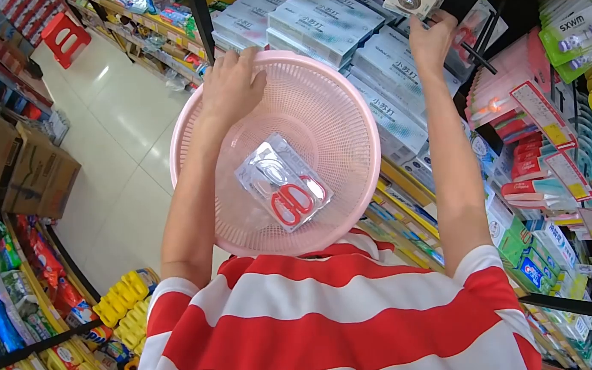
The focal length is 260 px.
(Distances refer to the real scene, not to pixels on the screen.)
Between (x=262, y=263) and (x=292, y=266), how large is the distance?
3.4cm

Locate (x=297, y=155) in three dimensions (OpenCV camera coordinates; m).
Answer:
(0.002, -0.053, 0.469)

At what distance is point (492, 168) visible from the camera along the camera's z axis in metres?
0.489

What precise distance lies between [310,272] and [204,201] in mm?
156

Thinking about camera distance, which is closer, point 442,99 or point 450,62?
point 442,99

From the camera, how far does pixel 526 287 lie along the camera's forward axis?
0.509 m

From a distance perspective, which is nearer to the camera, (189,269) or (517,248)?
(189,269)

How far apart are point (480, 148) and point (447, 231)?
332mm

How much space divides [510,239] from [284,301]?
2.057 feet

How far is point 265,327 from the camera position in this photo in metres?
0.199

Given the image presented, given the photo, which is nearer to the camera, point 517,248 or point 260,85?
point 260,85

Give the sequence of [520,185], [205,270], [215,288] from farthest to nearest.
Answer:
[520,185] → [205,270] → [215,288]

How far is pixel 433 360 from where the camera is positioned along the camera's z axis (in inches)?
5.80

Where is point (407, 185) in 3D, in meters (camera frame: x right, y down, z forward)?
(0.272, -0.001, 0.605)

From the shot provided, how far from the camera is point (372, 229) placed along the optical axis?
1193mm

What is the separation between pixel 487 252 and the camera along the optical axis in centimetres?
22.3

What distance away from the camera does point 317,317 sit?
0.211 meters

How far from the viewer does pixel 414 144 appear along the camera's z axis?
19.23 inches

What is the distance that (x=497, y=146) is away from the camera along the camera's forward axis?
21.18 inches

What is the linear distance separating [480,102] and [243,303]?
48.8 centimetres

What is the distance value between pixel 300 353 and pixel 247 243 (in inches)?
9.98

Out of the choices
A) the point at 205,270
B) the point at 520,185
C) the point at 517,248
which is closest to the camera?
the point at 205,270

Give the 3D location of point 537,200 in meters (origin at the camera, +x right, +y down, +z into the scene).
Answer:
(0.450, 0.015, 0.339)
